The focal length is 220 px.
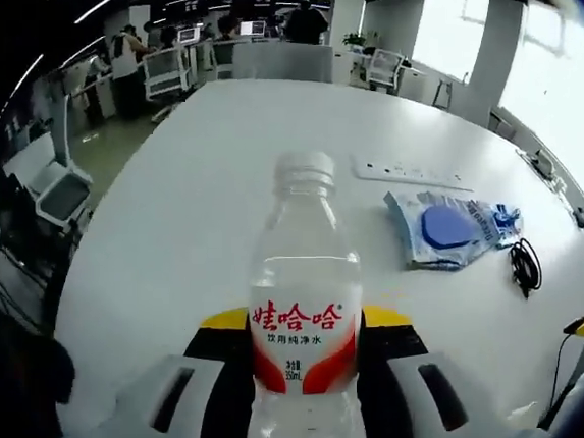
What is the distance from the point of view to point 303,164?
3.89 inches

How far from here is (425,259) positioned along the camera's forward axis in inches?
8.78

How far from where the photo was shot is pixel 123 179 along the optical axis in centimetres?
30.2

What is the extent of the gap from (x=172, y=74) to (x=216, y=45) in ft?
1.985

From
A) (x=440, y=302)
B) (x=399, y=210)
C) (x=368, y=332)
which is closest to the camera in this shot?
(x=368, y=332)

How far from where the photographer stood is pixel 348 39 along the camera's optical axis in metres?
2.369

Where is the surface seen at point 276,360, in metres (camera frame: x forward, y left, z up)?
(0.074, 0.007, -0.057)

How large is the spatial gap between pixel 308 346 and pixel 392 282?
18.3cm

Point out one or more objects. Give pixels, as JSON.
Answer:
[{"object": "held water bottle", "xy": [306, 309]}]

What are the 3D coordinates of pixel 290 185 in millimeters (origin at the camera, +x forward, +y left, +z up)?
(100, 1, 15)

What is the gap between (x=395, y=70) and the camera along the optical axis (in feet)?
7.421

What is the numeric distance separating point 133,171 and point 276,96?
0.447m

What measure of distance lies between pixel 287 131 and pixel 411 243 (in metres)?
0.318

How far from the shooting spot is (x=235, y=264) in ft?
0.739

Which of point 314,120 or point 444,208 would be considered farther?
point 314,120

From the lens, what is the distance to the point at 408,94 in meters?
2.456

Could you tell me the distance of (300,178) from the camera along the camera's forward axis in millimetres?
99

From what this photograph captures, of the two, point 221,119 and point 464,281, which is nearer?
point 464,281
